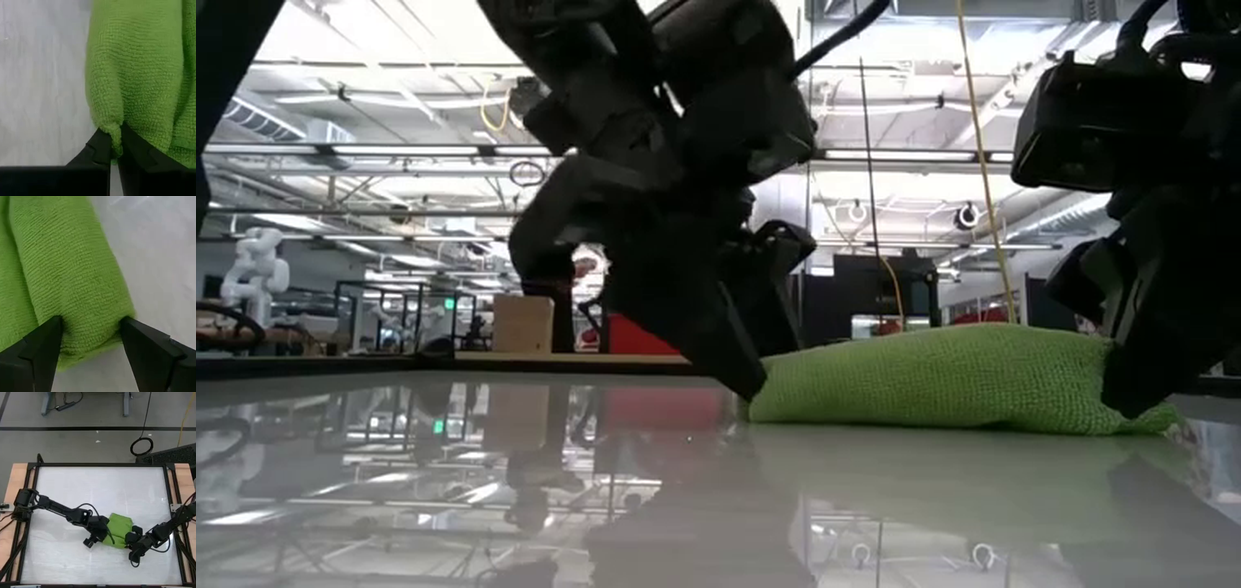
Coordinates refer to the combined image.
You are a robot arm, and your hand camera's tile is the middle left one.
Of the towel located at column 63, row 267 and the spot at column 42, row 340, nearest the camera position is the spot at column 42, row 340.
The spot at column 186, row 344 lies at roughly 12.0 centimetres from the camera.
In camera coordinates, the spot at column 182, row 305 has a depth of 12.7 centimetres.
